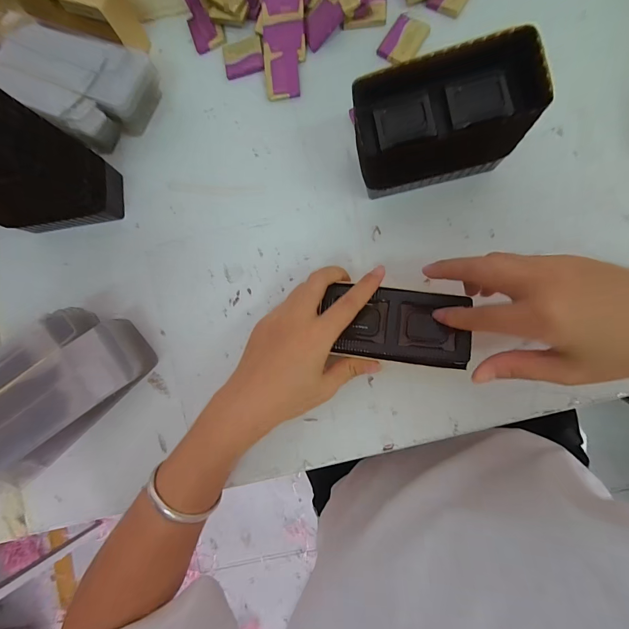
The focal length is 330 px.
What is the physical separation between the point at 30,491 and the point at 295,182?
0.401 metres

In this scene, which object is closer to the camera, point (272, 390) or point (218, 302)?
point (272, 390)

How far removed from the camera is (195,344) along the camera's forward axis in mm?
310

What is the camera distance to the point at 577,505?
21.9cm

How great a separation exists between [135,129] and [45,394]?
271 millimetres

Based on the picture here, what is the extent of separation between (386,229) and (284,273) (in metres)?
0.100

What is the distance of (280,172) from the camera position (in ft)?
1.011

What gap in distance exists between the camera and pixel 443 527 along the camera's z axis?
0.745 feet

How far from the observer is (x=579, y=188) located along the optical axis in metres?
0.265

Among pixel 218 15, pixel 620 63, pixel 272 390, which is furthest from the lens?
pixel 218 15

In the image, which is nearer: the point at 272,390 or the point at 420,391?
the point at 272,390

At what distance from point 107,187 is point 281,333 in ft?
0.753

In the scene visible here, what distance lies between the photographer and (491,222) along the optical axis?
274mm

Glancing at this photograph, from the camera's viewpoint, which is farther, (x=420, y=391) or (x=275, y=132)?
(x=275, y=132)

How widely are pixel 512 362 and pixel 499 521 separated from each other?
110mm

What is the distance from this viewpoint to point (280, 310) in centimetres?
25.2

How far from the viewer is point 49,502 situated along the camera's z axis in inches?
12.85

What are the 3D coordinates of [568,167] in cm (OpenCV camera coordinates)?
(20.8, -12.1, 26.7)

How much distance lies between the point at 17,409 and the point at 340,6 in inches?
17.81

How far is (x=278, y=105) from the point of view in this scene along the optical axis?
0.312 m

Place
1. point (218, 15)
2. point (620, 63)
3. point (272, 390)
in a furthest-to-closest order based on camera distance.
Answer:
point (218, 15), point (620, 63), point (272, 390)

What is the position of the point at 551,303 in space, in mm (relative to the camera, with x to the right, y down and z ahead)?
(127, -6, 174)

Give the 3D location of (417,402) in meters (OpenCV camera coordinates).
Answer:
(0.087, 0.074, 0.274)
